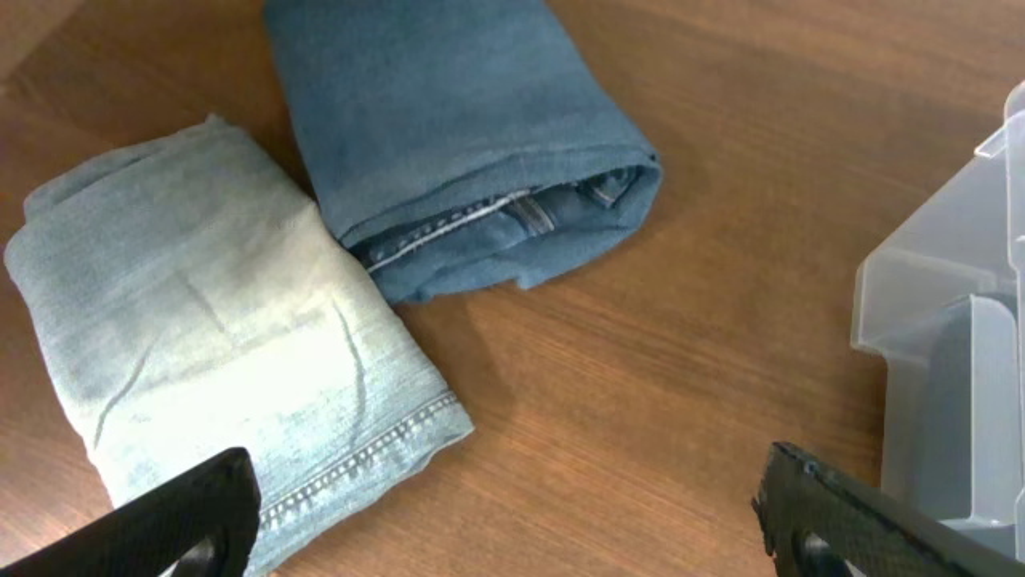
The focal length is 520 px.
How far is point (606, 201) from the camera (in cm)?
31.7
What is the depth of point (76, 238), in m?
0.283
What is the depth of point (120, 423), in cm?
25.3
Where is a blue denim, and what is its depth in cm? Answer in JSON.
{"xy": [486, 173], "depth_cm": 28.3}
